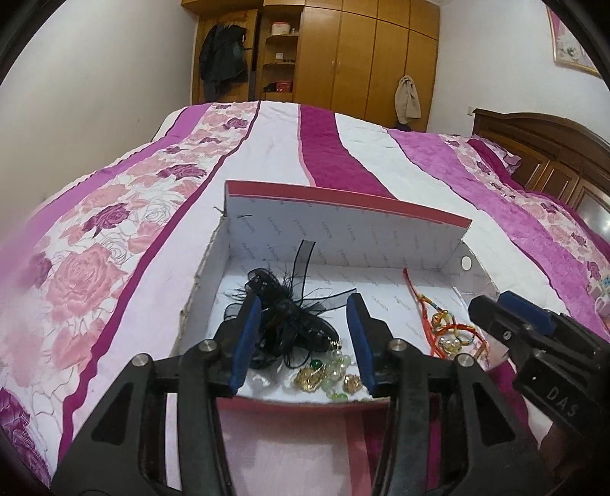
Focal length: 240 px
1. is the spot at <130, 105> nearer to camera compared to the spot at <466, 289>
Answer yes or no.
No.
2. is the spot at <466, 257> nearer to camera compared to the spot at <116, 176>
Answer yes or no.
Yes.
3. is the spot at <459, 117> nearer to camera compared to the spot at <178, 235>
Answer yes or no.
No.
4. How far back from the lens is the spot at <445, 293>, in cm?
23.3
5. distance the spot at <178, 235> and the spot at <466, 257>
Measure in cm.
34.5
